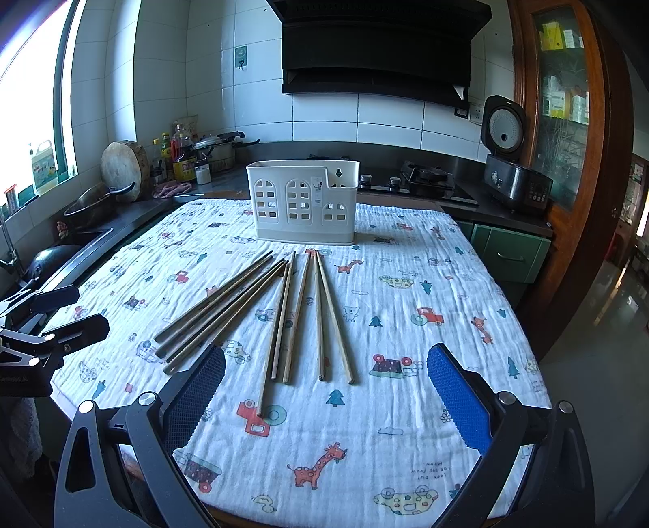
Which is more close to camera, the point at <235, 314> or the point at <471, 287>? Answer in a sentence. Answer: The point at <235, 314> is the nearer one.
Which is more close to camera, the point at <284, 133> or the point at <465, 470>? Answer in a sentence. Answer: The point at <465, 470> is the nearer one.
Which is more close to camera, the point at <320, 385> or the point at <164, 277>? Answer in a sentence. Answer: The point at <320, 385> is the nearer one.
camera to the point at <316, 67> distance pls
Tell me briefly. Answer: 0.834 m.
Determine the distance from the point at <235, 314> to the point at <284, 133>. Answer in a sentence. Answer: I'd say 1.149 m.
